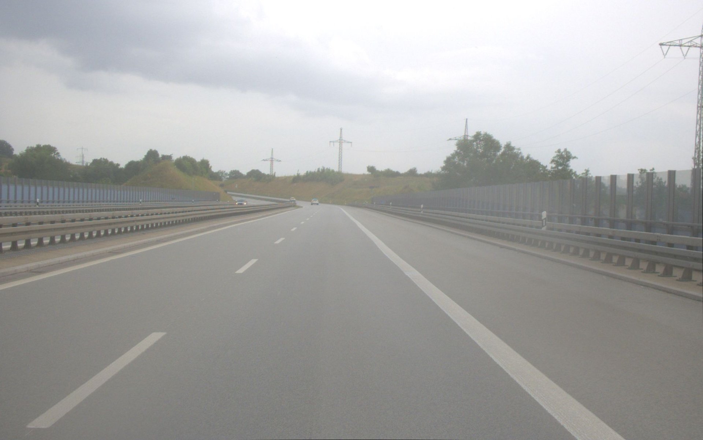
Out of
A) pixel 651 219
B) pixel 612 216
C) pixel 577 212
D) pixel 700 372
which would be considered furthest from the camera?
pixel 577 212

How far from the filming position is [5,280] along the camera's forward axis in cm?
2280

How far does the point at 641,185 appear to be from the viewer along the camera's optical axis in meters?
32.6

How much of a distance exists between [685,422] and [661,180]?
22.7 metres

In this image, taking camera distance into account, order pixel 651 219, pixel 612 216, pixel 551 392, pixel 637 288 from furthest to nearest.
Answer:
pixel 612 216
pixel 651 219
pixel 637 288
pixel 551 392

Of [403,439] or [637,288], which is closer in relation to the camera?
[403,439]

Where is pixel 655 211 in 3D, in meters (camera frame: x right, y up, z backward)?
(7.48, 0.11, -30.62)

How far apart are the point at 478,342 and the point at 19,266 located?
14.1 metres

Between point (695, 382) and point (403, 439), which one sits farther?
point (695, 382)

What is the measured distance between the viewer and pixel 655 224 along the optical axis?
1238 inches

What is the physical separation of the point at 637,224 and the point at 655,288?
10.9 meters

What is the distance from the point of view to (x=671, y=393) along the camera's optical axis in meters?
10.1

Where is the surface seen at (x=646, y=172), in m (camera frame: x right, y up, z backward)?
(7.73, 1.11, -32.62)

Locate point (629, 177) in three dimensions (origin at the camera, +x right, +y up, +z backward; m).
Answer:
(7.75, 1.04, -34.69)

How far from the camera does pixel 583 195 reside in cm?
4061

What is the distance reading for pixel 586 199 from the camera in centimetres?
4064

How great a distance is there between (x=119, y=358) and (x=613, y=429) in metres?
5.29

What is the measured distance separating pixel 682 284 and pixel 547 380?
12222mm

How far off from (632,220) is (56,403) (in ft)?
86.1

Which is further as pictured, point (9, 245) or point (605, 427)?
point (9, 245)

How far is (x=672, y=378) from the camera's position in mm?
11041

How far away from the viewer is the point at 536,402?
31.3 ft

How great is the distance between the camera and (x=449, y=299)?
19.2 m
